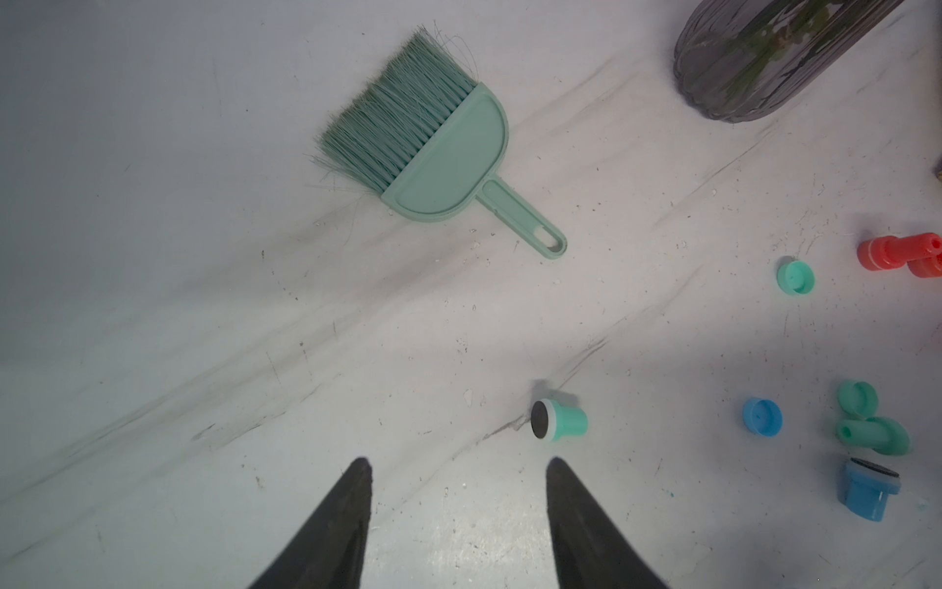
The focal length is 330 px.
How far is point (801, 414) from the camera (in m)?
0.26
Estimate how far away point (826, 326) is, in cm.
27.6
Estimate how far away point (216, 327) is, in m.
0.23
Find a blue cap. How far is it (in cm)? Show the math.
Position in the image: (763, 418)
Edges: (742, 412), (783, 422)
Apparent span = √((783 − 742)² + (422 − 412)²) = 42 px
True span ≈ 3.2 cm
Depth = focal length × true span / apparent span = 330 × 3.2 / 42 = 25.1 cm
